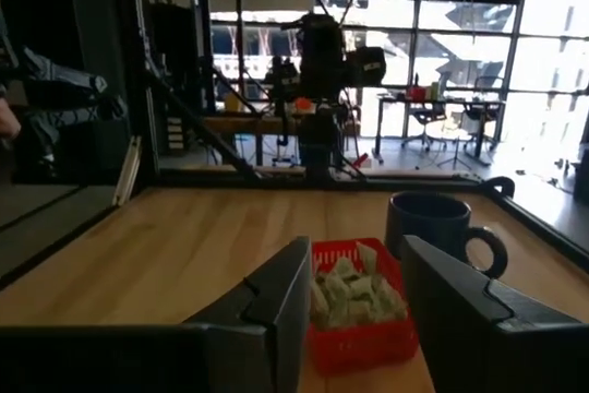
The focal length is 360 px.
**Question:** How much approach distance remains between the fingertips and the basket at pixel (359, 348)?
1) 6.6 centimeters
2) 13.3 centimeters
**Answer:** 2

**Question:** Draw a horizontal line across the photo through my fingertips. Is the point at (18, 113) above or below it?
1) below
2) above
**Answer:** 2

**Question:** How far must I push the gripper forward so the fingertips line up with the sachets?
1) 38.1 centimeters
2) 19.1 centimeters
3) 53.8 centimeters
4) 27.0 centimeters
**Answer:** 2

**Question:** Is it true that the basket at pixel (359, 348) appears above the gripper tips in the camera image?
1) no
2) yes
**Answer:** 1

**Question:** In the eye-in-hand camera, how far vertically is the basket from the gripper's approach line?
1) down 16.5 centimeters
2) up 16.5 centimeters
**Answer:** 1

